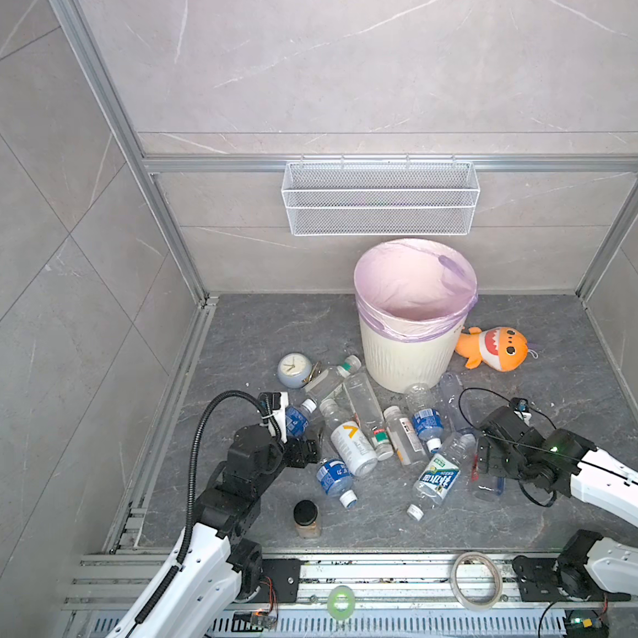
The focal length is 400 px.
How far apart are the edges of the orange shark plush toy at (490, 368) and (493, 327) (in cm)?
10.6
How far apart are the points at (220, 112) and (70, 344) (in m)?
0.555
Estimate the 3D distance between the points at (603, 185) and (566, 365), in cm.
46.1
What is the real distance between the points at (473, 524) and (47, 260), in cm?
93.3
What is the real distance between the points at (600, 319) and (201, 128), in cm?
118.8
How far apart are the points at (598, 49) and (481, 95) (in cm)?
22.4
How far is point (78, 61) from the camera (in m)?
0.753
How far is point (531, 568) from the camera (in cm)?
76.0
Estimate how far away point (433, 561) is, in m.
0.787
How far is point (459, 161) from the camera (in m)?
0.914
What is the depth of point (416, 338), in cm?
80.4
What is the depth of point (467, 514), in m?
0.833
